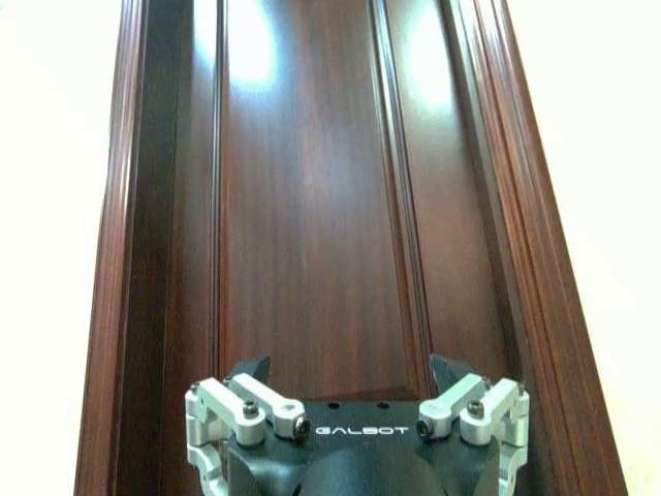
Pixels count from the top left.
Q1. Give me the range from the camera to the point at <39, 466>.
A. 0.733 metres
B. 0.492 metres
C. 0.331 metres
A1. C.

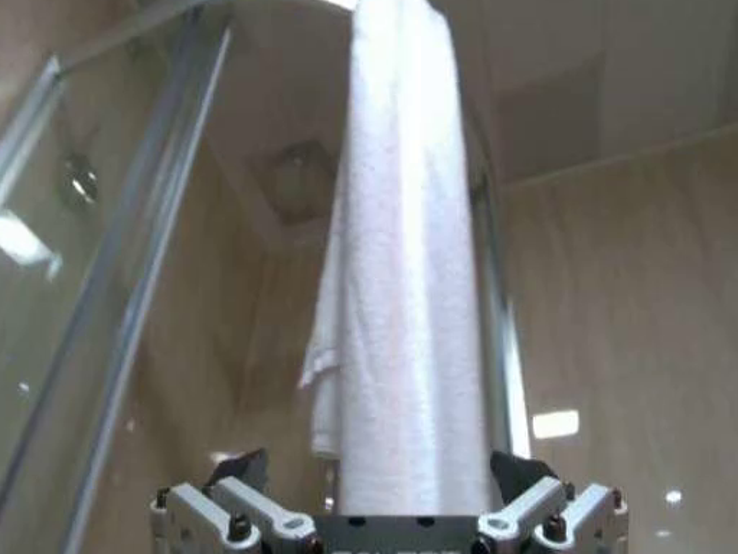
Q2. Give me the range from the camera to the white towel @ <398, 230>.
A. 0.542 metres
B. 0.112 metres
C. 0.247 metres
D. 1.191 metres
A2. A.

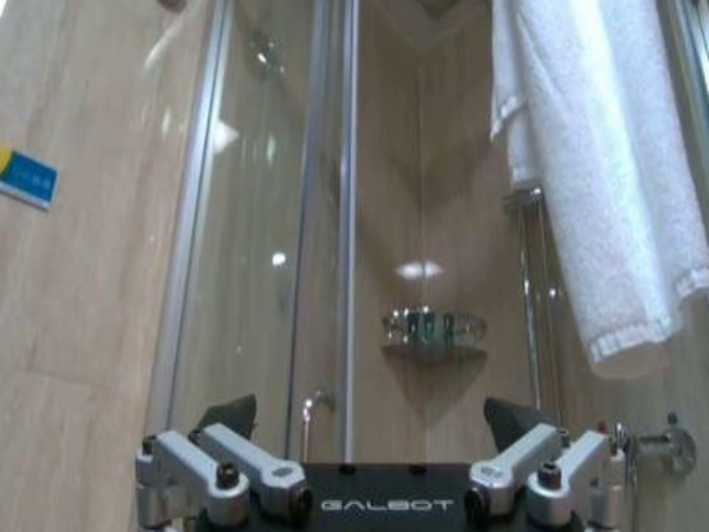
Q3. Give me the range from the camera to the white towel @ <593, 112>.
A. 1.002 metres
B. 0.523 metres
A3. B.

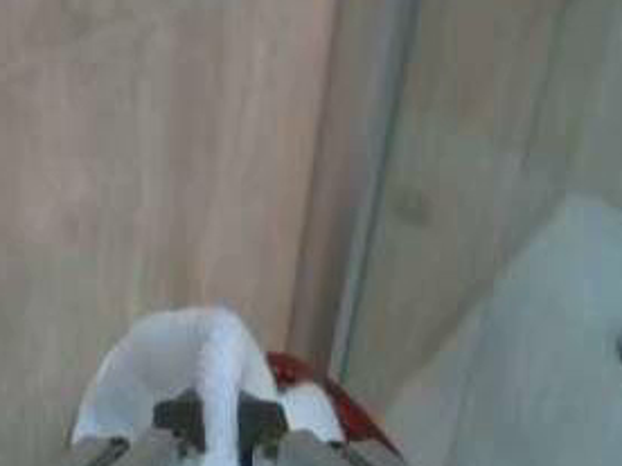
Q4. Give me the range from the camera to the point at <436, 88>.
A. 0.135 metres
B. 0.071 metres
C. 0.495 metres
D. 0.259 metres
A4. C.

